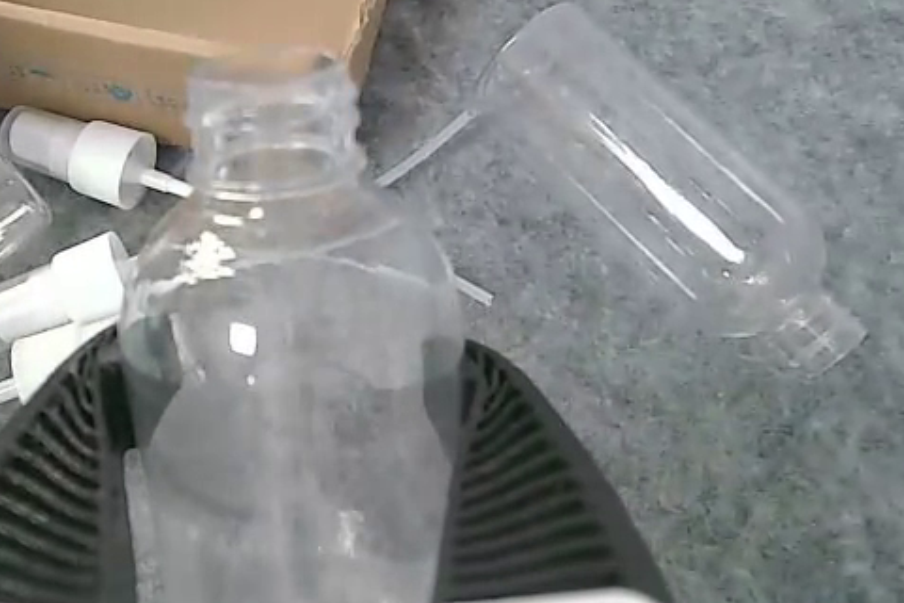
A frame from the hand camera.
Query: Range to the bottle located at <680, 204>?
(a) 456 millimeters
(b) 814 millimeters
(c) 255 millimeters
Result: c
